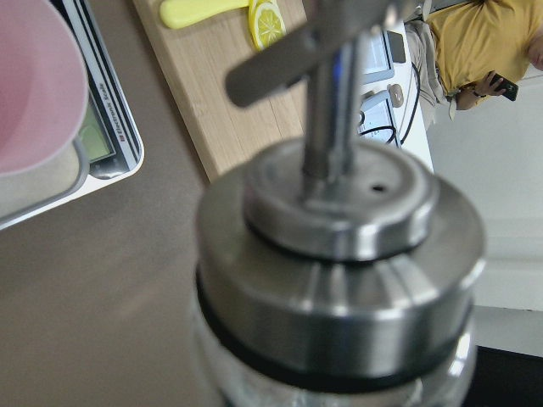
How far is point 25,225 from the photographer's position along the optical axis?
24.8 cm

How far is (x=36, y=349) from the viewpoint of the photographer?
0.25 meters

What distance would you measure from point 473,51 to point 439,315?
6.645 feet

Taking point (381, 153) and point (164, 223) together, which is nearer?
point (381, 153)

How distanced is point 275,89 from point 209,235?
0.154 ft

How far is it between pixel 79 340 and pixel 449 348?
0.24 m

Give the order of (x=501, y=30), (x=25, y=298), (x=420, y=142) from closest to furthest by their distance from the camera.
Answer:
1. (x=25, y=298)
2. (x=420, y=142)
3. (x=501, y=30)

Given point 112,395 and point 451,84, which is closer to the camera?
point 112,395

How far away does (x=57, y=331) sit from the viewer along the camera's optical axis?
259 millimetres

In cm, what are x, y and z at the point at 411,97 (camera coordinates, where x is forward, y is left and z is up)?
(111.2, -39.5, 29.6)

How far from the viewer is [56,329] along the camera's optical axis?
0.849ft

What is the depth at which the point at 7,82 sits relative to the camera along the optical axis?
0.578ft

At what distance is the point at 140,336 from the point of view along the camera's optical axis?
12.08 inches

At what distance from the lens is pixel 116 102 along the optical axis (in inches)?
10.98

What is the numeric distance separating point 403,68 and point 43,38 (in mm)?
1076

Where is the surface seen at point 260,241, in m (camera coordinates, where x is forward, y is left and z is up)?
(0.114, 0.004, -0.011)

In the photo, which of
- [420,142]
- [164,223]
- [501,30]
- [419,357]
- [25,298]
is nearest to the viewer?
[419,357]

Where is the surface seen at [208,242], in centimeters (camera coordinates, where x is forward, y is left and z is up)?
(11.9, 1.9, -1.2)

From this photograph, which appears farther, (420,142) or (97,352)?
(420,142)

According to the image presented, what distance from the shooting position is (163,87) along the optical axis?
33.6cm

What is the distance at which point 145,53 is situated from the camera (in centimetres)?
32.3

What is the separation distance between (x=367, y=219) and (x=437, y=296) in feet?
0.09

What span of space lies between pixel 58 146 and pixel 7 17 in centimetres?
5.4
